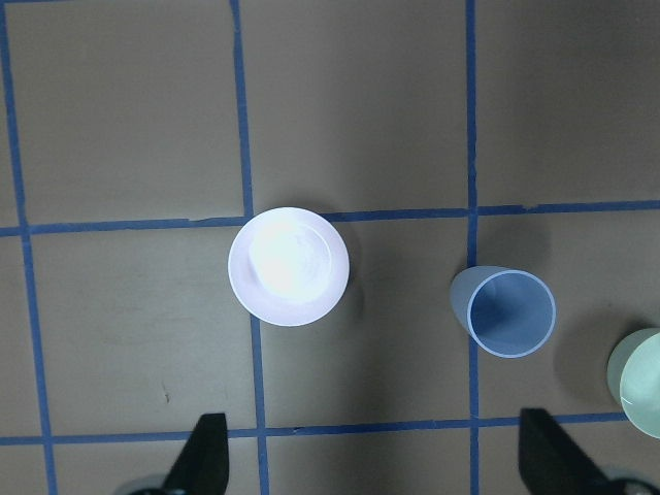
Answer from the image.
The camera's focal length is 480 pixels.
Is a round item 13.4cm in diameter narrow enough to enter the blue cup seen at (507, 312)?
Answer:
No
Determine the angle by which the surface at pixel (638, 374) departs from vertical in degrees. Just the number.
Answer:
85
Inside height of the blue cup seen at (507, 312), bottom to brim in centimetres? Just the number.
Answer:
10.2
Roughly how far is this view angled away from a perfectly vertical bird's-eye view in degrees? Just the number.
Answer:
6
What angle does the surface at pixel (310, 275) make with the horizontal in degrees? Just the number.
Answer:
8
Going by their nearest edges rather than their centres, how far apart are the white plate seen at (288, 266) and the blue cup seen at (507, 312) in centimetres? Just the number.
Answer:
10.3
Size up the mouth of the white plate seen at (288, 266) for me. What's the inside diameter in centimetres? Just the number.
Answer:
11.3
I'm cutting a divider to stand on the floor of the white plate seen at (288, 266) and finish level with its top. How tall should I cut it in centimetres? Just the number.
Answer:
3.8
